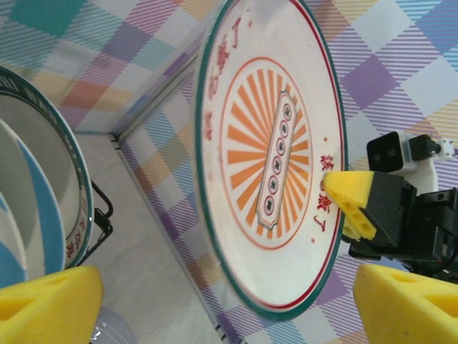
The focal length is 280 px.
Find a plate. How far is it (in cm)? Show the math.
Position in the image: (27, 111)
Opposite edges: (13, 72), (88, 242)
Size in pixels = √((88 − 13)² + (242 − 72)²) = 186 px
Actual size ≈ 14.3 cm
Depth = focal length × actual size ÷ size in pixels = 280 × 14.3 ÷ 186 = 21.5 cm
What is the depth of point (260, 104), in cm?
17.5
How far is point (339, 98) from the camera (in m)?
0.243
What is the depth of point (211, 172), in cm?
13.1
